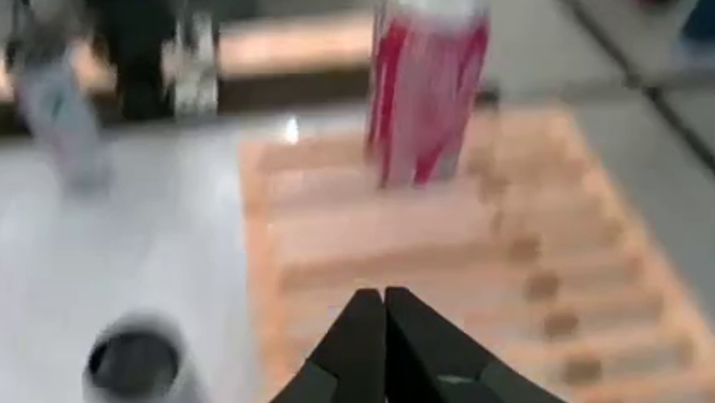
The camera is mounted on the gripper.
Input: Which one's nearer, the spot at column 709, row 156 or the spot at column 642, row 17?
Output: the spot at column 709, row 156
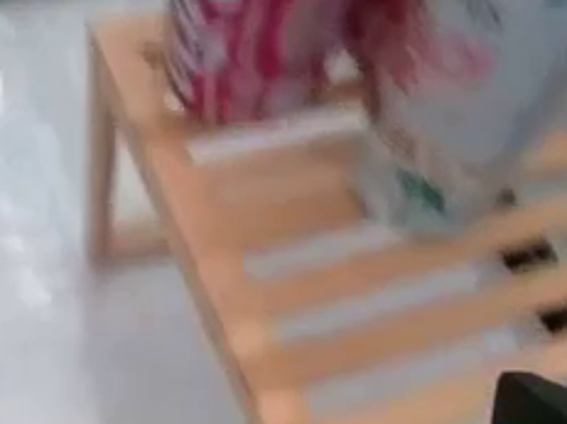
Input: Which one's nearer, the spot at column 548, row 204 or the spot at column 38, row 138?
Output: the spot at column 548, row 204
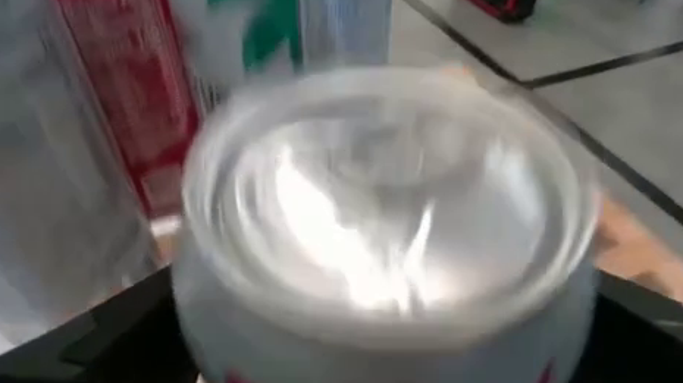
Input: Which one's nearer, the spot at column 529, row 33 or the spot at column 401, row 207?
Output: the spot at column 401, row 207
